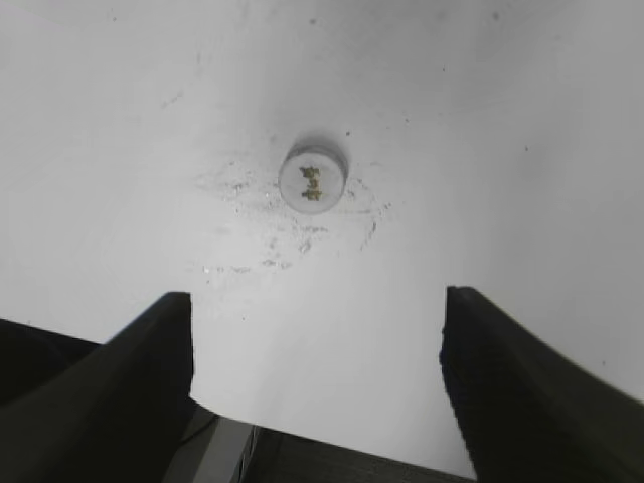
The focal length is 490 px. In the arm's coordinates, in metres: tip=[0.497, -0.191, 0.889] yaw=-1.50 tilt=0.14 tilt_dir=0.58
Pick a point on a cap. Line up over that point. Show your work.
Cap: pixel (313, 177)
Going straight down, the gripper lands at: (330, 215)
Gap right in the picture ≈ -0.008 m
Gap up in the picture ≈ 0.017 m
Picture right, in the arm's axes = (cos(yaw), sin(yaw)) = (cos(-1.50), sin(-1.50)) = (0.071, -0.997)
Picture up, in the arm's axes = (-sin(yaw), cos(yaw)) = (0.997, 0.071)
Move = gap right × picture right + gap up × picture up = -0.008 × (0.071, -0.997) + 0.017 × (0.997, 0.071) = (0.016, 0.009) m
New position = tip + move = (0.497, -0.191) + (0.016, 0.009) = (0.513, -0.182) m
Length of the move = √(0.016² + 0.009²) = 0.018 m
Lined up before moving (within 0.02 m)? 0.018 < 0.02, so yes
